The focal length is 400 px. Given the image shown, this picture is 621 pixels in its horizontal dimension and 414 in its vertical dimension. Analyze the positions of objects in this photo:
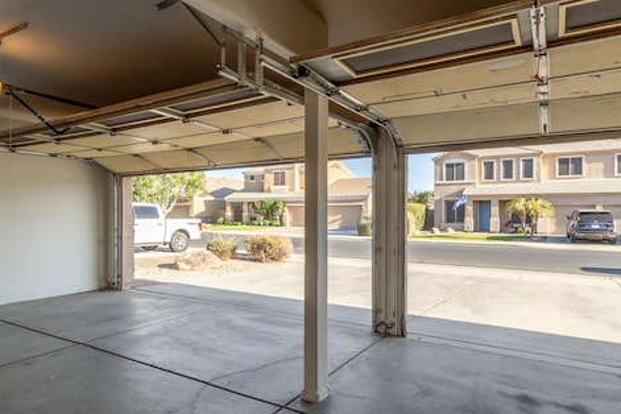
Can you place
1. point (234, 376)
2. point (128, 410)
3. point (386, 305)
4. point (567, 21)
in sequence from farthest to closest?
point (386, 305) → point (234, 376) → point (128, 410) → point (567, 21)

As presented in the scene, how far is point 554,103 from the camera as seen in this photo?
3.49 m

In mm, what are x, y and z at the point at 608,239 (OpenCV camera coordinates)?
(11242, 1232, 14634)

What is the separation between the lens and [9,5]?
10.2 ft

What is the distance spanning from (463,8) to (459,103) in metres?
0.70

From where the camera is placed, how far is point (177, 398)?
310cm

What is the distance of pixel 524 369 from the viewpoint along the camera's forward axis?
3.66 metres

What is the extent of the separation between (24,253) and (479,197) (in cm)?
1944

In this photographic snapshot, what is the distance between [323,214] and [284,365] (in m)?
1.66

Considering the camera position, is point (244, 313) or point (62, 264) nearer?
point (244, 313)

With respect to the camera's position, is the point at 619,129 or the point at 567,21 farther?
the point at 619,129

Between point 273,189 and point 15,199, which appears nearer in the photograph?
point 15,199

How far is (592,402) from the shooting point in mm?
2991

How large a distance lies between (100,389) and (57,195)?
4.89m

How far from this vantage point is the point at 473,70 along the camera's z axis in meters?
2.53

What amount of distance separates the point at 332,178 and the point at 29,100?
22.6 metres

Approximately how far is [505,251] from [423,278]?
605cm

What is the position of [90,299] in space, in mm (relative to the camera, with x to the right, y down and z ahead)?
(-3676, 1565, 6644)

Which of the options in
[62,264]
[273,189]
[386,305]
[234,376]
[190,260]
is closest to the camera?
[234,376]

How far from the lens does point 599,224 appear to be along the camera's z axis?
1478 cm

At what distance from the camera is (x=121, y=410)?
291cm

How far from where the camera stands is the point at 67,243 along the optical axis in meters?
7.11

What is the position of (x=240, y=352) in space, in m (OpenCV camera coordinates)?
(-0.74, 1.55, 4.16)
